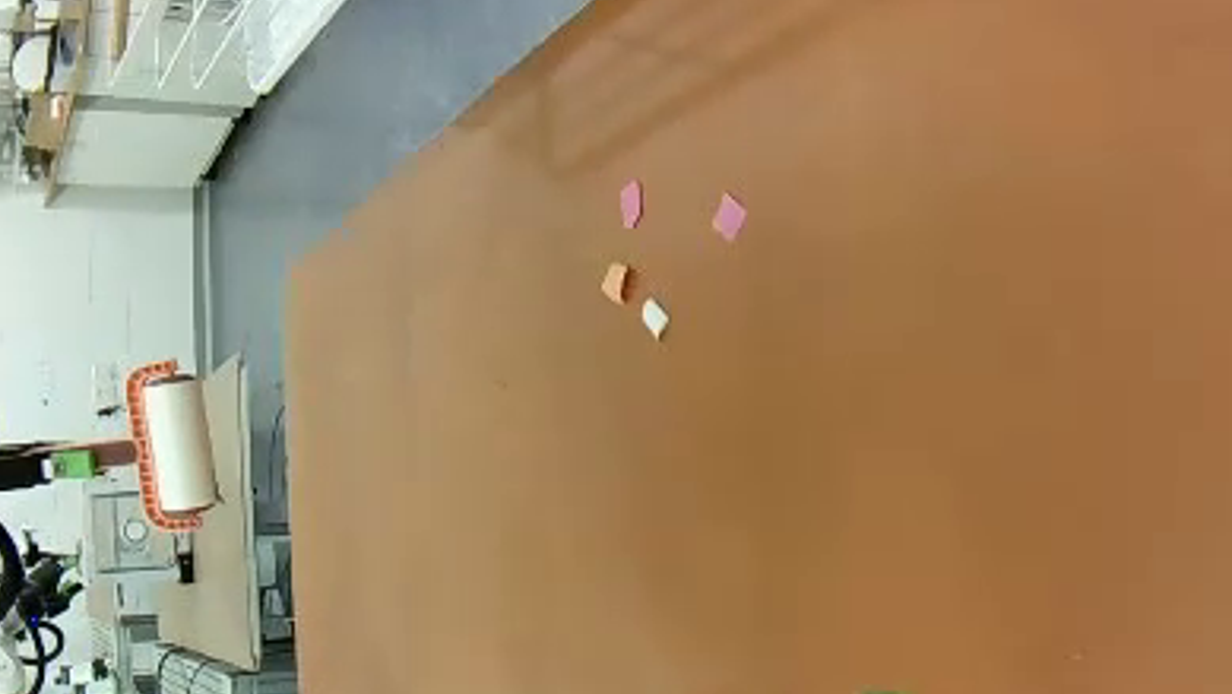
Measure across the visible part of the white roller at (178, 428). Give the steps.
Actual size ≈ 10.4 cm
Edges: (171, 380), (190, 511)
Size in the image = √((190 − 171)² + (511 − 380)²) = 132 px
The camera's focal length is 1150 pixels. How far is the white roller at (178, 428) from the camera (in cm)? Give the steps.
Depth = focal length × actual size / size in the image = 1150 × 10.4 / 132 = 90.6 cm
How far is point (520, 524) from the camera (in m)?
0.80
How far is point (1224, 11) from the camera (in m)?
0.33
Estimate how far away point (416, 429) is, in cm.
97.6
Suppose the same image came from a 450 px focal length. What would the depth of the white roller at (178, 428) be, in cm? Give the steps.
Depth = focal length × actual size / size in the image = 450 × 10.4 / 132 = 35.5 cm
